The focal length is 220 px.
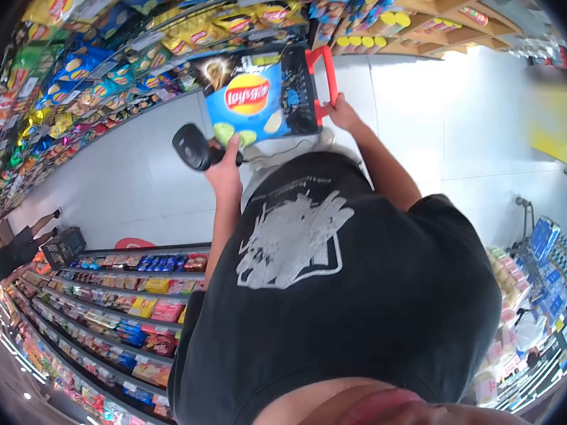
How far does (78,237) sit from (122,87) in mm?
2122

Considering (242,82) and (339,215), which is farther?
(242,82)

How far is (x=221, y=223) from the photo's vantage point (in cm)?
42.9

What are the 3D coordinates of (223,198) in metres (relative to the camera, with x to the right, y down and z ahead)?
(-0.116, -0.028, 0.416)

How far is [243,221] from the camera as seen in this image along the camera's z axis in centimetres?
38.1

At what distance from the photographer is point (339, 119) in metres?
0.502

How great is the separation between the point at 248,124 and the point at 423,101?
142.6 centimetres

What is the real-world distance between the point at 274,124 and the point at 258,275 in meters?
0.295

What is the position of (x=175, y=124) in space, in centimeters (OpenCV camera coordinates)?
(-77.1, -63.7, 133.7)

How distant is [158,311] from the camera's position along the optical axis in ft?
3.796

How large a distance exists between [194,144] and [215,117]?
0.060 meters

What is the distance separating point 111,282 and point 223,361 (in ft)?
6.744

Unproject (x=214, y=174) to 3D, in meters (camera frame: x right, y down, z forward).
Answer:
(-0.133, -0.073, 0.401)

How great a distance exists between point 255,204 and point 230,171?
7.9 centimetres

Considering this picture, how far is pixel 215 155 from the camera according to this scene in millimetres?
409

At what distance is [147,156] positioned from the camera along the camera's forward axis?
1.464 meters

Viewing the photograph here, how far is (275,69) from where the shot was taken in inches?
12.67

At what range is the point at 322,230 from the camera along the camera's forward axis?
262mm

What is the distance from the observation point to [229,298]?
0.241 metres
